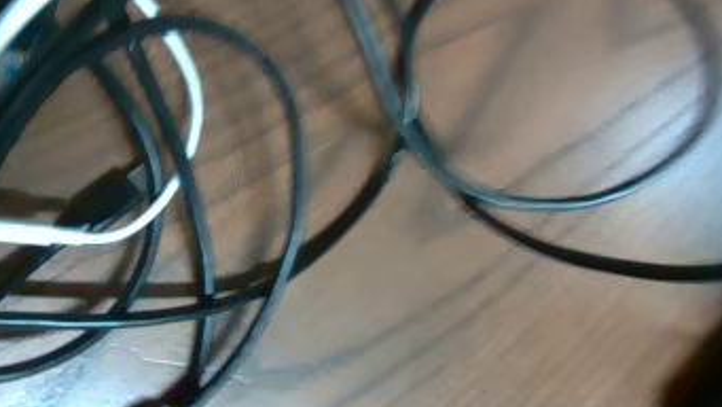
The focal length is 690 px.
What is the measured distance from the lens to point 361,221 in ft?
0.815

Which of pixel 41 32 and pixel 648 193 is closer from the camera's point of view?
pixel 41 32

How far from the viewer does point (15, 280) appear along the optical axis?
0.599 ft

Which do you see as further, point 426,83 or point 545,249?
point 545,249

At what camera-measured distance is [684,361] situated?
1.148 feet

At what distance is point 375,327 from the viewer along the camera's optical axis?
25.1 cm

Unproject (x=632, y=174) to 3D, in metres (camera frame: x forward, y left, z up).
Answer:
(0.331, -0.124, 0.013)

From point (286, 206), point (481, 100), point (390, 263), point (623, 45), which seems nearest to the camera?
point (286, 206)

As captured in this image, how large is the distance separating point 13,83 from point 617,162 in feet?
0.839

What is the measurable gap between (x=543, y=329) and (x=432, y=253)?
0.222 ft

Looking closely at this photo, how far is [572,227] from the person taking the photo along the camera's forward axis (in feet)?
1.009

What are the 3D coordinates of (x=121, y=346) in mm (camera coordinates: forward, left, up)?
(200, 72, -43)

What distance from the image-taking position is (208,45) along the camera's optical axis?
0.219m

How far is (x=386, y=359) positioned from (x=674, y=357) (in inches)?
6.72

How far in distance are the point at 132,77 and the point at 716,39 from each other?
302mm

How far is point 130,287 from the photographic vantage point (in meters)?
0.200

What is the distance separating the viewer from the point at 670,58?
34.8 cm

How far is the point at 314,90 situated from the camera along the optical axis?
24.0 centimetres

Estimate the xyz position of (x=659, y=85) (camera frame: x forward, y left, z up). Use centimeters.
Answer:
(34.3, -14.1, 5.6)

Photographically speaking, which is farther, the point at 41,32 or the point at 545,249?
the point at 545,249

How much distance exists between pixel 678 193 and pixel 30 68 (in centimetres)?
29.7

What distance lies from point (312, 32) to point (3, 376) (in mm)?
147

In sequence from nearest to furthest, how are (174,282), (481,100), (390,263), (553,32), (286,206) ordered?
(174,282)
(286,206)
(390,263)
(481,100)
(553,32)
